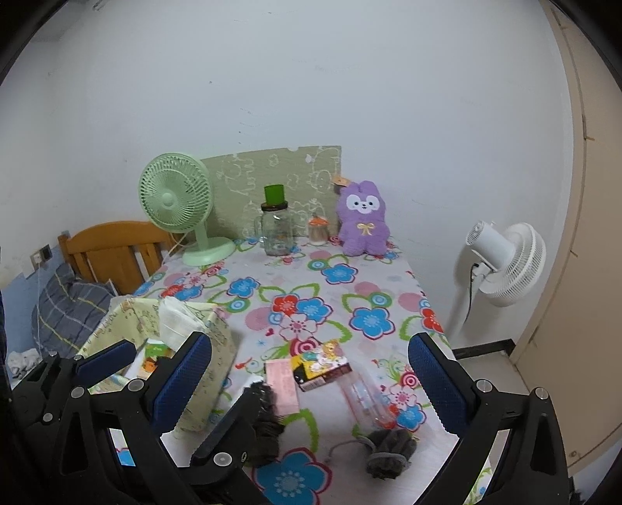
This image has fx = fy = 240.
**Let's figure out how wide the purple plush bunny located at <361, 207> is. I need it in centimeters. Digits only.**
12.2

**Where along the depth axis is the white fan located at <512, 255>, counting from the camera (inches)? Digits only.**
20.7

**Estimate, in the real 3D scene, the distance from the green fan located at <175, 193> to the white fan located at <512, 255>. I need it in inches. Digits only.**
37.1

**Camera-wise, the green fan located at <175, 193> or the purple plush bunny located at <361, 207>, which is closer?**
green fan

